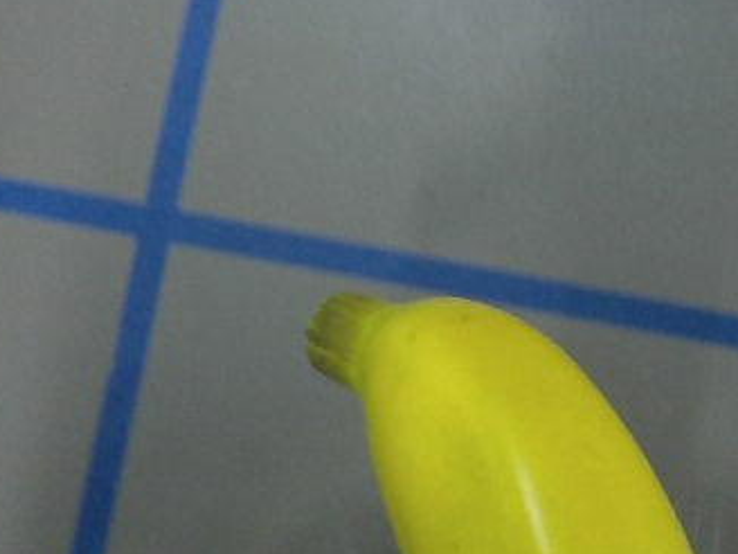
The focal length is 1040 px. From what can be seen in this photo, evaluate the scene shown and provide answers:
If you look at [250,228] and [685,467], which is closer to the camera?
[685,467]

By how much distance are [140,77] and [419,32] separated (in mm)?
87

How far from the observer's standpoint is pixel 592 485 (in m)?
0.136

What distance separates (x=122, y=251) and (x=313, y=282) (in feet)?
0.193

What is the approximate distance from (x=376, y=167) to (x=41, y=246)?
104mm

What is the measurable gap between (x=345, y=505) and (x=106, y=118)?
0.457ft

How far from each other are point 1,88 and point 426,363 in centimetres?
22.9

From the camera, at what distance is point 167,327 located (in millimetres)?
323

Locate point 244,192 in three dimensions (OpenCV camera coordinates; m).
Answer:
(-0.038, -0.026, 0.326)

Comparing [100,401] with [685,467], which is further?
[100,401]

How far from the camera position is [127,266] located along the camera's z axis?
327 mm

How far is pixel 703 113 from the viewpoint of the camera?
31.4cm

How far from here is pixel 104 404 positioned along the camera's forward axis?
32.3 centimetres

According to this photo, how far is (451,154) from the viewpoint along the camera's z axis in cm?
32.1

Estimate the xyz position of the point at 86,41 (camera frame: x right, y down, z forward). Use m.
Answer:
(-0.087, -0.073, 0.336)

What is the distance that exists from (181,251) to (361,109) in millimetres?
70

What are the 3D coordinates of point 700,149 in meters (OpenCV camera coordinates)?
(0.103, -0.040, 0.313)

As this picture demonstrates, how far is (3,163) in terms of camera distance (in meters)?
0.334

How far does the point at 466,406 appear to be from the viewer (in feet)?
0.480

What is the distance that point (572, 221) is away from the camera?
0.315m
